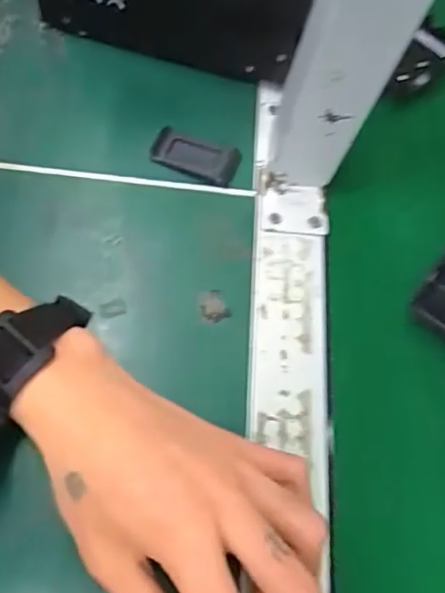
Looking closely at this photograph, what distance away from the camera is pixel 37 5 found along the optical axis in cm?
39.6

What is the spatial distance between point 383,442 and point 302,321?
0.635ft

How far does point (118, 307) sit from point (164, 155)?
108 millimetres

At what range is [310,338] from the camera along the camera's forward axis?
340 mm

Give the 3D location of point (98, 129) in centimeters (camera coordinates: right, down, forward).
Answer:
(-8.3, -11.1, 36.7)

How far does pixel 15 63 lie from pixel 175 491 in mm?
309

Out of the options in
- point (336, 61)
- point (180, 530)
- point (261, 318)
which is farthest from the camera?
point (261, 318)

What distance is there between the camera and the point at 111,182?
360 mm

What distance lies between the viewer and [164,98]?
1.253 feet

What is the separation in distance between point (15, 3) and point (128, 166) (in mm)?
172

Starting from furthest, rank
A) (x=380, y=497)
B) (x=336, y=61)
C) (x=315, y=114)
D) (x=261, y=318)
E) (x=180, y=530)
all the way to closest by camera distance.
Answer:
(x=380, y=497), (x=261, y=318), (x=315, y=114), (x=336, y=61), (x=180, y=530)

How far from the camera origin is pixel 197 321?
0.335 metres

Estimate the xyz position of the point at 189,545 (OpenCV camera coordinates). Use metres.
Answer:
(-0.014, 0.096, 0.235)

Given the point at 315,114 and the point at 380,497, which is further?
the point at 380,497

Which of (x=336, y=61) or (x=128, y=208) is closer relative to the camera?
(x=336, y=61)

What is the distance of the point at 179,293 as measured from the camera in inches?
13.32

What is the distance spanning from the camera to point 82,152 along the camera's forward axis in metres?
0.358

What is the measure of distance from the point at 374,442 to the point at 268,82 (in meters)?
0.294

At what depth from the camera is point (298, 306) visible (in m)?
0.348

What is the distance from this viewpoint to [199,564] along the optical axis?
0.236 meters

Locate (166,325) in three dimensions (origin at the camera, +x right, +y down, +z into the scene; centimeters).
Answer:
(-3.3, 1.6, 33.1)

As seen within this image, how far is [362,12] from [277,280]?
156 millimetres

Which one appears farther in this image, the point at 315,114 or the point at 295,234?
the point at 295,234
